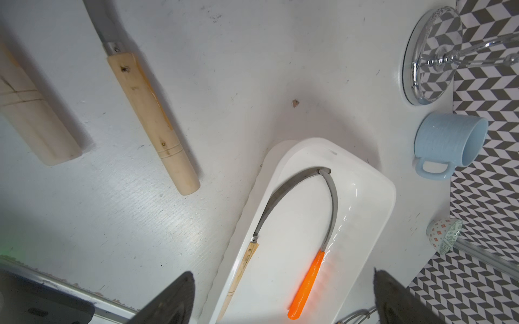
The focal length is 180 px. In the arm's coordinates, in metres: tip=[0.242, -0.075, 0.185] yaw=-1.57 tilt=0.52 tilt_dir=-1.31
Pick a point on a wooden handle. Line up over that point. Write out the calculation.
Wooden handle: pixel (132, 79)
Where the gripper would land: (210, 174)
Error right in the picture ≈ -0.059 m
Error up in the picture ≈ 0.099 m
Picture right, in the arm's axes = (cos(yaw), sin(yaw)) = (cos(-1.57), sin(-1.57)) = (0.001, -1.000)
Picture up, in the arm's axes = (-sin(yaw), cos(yaw)) = (1.000, 0.001)
Move = error right · picture right + error up · picture up = -0.059 · (0.001, -1.000) + 0.099 · (1.000, 0.001) = (0.099, 0.059) m
Target = tip + move = (0.242, -0.075) + (0.099, 0.059) = (0.341, -0.016) m
Length of the move = √(0.099² + 0.059²) = 0.115 m
Lined up before the move (within 0.02 m)? 0.115 ≥ 0.02, so no
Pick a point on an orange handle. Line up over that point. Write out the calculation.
Orange handle: pixel (301, 296)
Where the gripper would land: (210, 174)
Error right in the picture ≈ 0.148 m
Error up in the picture ≈ -0.275 m
Picture right, in the arm's axes = (cos(yaw), sin(yaw)) = (cos(-1.57), sin(-1.57)) = (0.001, -1.000)
Picture up, in the arm's axes = (-sin(yaw), cos(yaw)) = (1.000, 0.001)
Move = error right · picture right + error up · picture up = 0.148 · (0.001, -1.000) + (-0.275) · (1.000, 0.001) = (-0.275, -0.148) m
Target = tip + move = (0.242, -0.075) + (-0.275, -0.148) = (-0.033, -0.223) m
Length of the move = √((-0.275)² + (-0.148)²) = 0.312 m
Lined up before the move (within 0.02 m)? 0.312 ≥ 0.02, so no
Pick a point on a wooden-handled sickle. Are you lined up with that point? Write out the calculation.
Wooden-handled sickle: pixel (307, 173)
Where the gripper would land: (210, 174)
Error right in the picture ≈ 0.149 m
Error up in the picture ≈ -0.022 m
Picture right, in the arm's axes = (cos(yaw), sin(yaw)) = (cos(-1.57), sin(-1.57)) = (0.001, -1.000)
Picture up, in the arm's axes = (-sin(yaw), cos(yaw)) = (1.000, 0.001)
Move = error right · picture right + error up · picture up = 0.149 · (0.001, -1.000) + (-0.022) · (1.000, 0.001) = (-0.022, -0.149) m
Target = tip + move = (0.242, -0.075) + (-0.022, -0.149) = (0.220, -0.224) m
Length of the move = √((-0.022)² + (-0.149)²) = 0.151 m
Lined up (within 0.02 m)? 0.151 ≥ 0.02, so no
